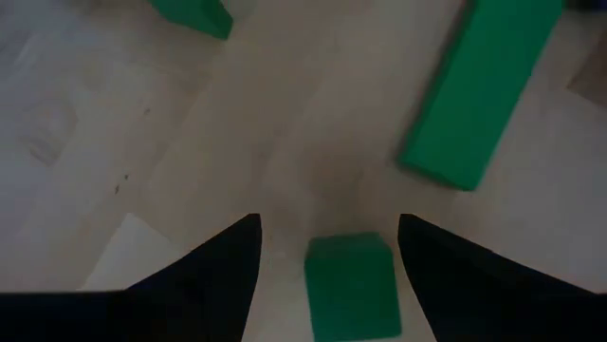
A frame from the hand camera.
depth of point <210, 95> ... 13.4 centimetres.
Distance (the long green block at <479, 95>, the small green cube at <350, 284>) ... 8.3 centimetres.
range to the long green block at <479, 95> ... 11.2 centimetres.
shallower of point <40, 150> and the small green cube at <350, 284> ... The small green cube at <350, 284>.
